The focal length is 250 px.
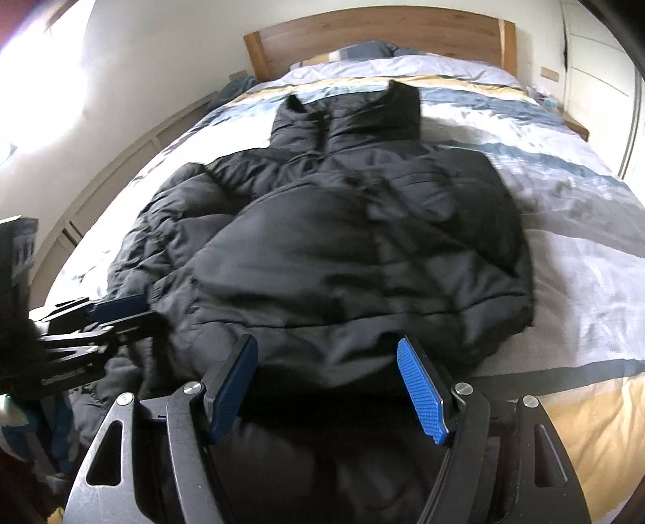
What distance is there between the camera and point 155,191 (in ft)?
1.73

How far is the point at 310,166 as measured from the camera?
0.33 metres

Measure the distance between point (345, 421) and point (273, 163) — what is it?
1.156ft

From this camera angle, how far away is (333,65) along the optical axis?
1024 mm

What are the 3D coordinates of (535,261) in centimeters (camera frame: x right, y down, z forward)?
(22.9, -1.3, 20.4)

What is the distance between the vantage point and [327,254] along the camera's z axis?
13.9 cm

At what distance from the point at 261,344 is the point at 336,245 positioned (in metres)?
0.07

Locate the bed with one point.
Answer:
[584, 225]

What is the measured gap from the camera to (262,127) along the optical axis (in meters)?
0.62

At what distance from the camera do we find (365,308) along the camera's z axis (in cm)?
12.8

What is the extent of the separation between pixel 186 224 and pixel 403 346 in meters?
0.22

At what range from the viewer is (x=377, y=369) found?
115 mm

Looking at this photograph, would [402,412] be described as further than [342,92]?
No

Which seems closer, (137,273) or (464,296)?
(464,296)

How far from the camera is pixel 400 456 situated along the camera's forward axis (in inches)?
4.54

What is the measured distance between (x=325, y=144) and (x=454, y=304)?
1.127 ft

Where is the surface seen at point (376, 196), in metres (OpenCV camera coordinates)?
(0.033, -0.053, 0.162)

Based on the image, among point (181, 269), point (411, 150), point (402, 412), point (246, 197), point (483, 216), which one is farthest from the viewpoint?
point (246, 197)
